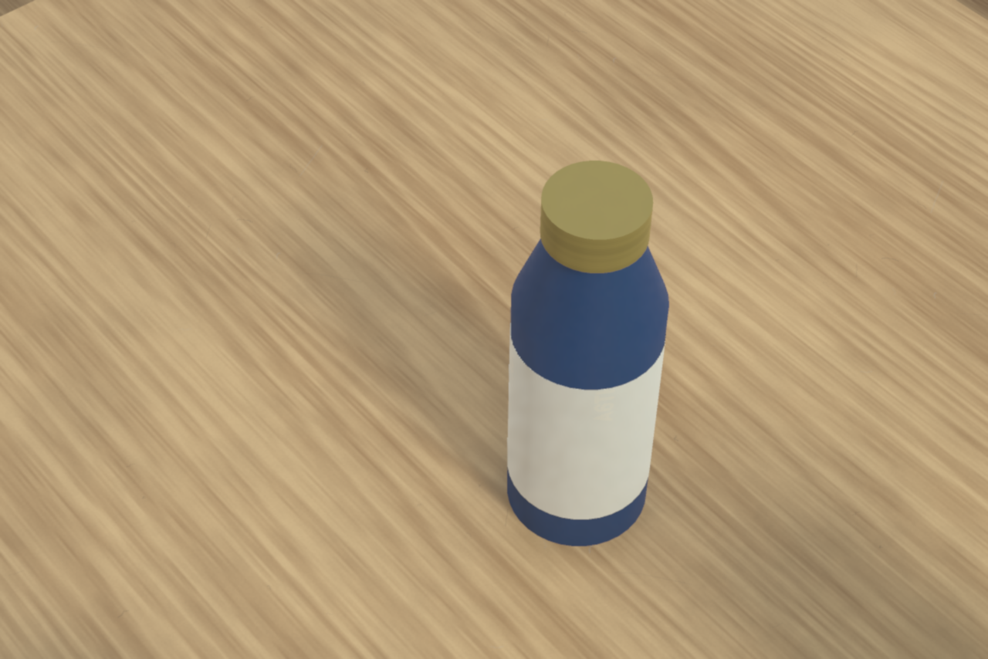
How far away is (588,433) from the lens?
1.699ft

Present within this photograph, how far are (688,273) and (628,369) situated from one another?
0.480 feet

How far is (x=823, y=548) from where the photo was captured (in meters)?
0.56

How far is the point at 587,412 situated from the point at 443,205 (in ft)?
0.56

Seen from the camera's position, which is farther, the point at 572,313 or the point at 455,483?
the point at 455,483

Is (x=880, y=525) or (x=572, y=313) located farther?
(x=880, y=525)

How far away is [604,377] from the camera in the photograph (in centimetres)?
49.9

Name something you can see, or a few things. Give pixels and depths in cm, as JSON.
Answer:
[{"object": "bottle", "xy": [586, 358], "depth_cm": 49.3}]

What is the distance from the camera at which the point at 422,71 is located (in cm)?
71.0

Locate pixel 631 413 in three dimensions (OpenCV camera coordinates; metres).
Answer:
(0.040, 0.024, 0.517)

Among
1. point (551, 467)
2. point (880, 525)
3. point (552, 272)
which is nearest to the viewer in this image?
point (552, 272)

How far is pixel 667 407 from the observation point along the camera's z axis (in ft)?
1.97

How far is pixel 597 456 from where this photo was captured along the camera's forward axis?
527mm

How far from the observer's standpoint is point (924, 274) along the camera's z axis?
64.0 cm

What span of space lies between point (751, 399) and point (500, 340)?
8.8 centimetres

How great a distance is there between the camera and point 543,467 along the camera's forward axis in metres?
0.54

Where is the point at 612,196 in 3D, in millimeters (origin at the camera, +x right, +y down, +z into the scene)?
(32, -36, 478)

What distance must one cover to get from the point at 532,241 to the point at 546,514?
131 millimetres
